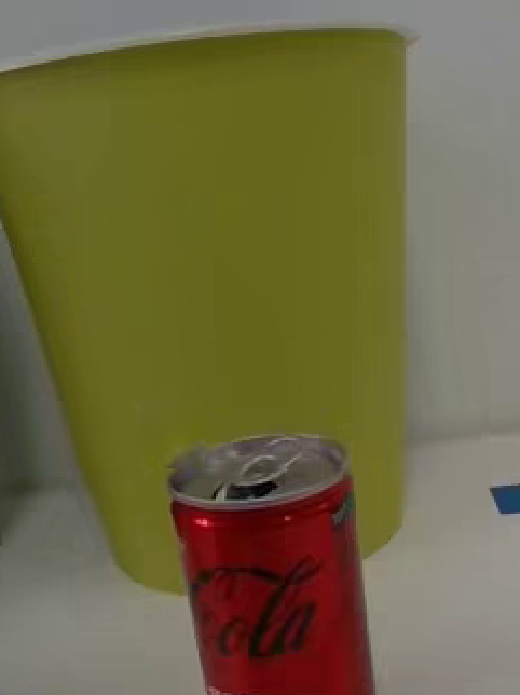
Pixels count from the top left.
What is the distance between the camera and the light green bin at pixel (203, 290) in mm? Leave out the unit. 339
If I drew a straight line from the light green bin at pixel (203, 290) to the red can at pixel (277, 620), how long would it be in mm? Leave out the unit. 155
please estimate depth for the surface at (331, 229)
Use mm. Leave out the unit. 346
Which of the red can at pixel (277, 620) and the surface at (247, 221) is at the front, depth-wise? red can at pixel (277, 620)
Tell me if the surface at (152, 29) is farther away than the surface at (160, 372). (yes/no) Yes.
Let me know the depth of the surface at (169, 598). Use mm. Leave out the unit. 385
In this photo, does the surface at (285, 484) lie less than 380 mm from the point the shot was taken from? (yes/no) Yes.
